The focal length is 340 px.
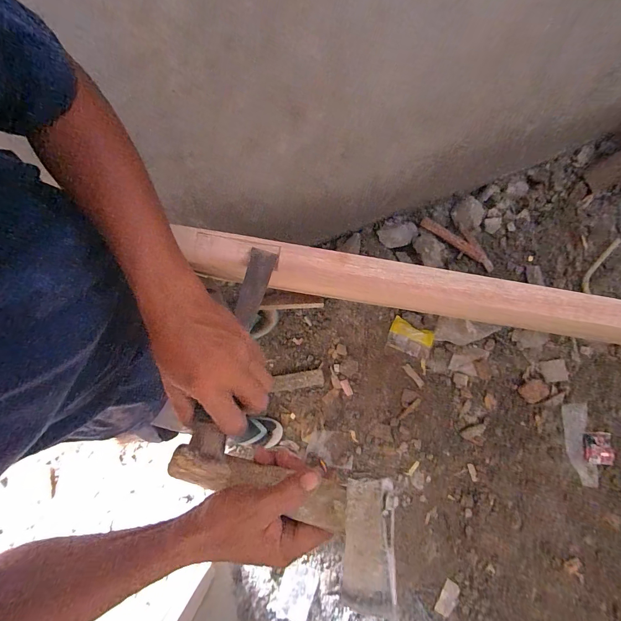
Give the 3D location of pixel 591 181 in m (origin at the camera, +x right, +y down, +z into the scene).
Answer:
(0.985, -0.451, 1.199)

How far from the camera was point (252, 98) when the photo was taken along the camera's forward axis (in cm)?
56.9

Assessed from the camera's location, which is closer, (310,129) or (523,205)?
(310,129)

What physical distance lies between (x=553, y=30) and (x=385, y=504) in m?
0.895

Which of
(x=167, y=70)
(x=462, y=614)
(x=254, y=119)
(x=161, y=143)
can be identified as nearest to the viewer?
(x=167, y=70)

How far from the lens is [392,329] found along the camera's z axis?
3.943ft

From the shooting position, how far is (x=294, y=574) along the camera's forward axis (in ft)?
3.317

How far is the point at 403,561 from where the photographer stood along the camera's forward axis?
104.0 cm

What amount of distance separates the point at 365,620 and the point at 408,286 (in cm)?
112.5

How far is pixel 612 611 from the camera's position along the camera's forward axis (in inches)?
39.45

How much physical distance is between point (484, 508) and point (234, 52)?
1328 mm

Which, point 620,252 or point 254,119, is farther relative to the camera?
point 620,252

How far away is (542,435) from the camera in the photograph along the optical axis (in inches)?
44.15

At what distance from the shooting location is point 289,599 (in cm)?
98.4

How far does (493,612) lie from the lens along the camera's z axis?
101.6 centimetres

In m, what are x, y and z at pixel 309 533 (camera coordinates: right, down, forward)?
(-0.001, 0.182, 0.279)

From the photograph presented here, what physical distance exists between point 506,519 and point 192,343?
1238mm

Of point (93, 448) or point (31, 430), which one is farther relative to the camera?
point (93, 448)

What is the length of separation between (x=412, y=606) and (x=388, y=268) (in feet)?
3.734

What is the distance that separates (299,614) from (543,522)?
0.795 m

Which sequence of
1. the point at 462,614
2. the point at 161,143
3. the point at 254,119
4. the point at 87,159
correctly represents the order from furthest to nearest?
the point at 462,614, the point at 254,119, the point at 161,143, the point at 87,159

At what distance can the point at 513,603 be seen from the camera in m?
1.014

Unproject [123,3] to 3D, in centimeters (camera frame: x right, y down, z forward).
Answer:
(-19.7, -32.3, 35.9)
